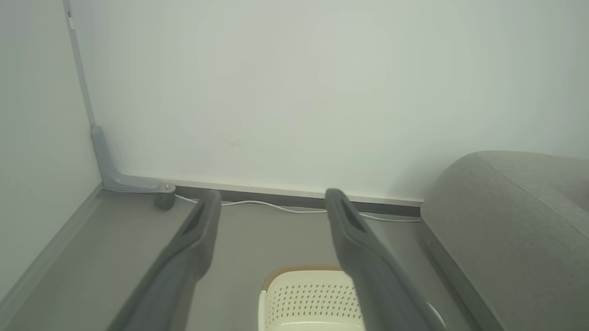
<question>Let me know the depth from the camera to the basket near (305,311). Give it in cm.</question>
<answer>~55cm</answer>
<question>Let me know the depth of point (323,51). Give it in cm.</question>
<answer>~67cm</answer>
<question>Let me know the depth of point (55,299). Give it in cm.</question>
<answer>~50cm</answer>
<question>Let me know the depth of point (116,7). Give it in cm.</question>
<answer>~57cm</answer>
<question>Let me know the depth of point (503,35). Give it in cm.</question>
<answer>~68cm</answer>
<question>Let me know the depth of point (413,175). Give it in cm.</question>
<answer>~89cm</answer>
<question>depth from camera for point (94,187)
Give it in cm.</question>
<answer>~71cm</answer>
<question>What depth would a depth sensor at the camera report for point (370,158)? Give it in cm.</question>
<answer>~84cm</answer>
